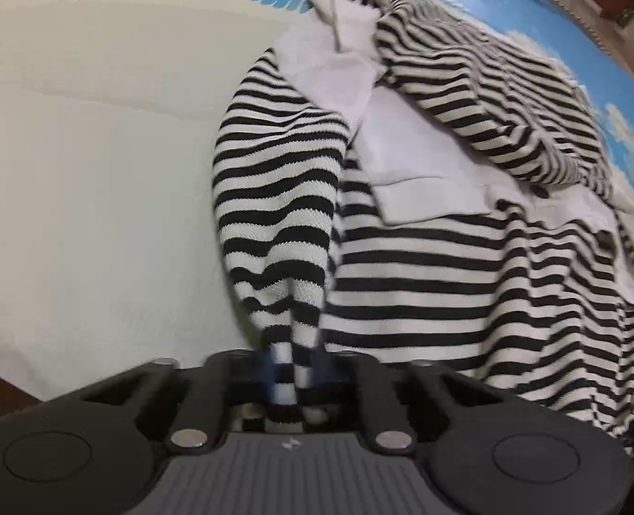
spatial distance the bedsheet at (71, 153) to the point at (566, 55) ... 86.8 cm
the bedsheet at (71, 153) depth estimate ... 18.5 cm
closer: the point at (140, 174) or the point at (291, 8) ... the point at (140, 174)
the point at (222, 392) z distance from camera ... 7.6 cm
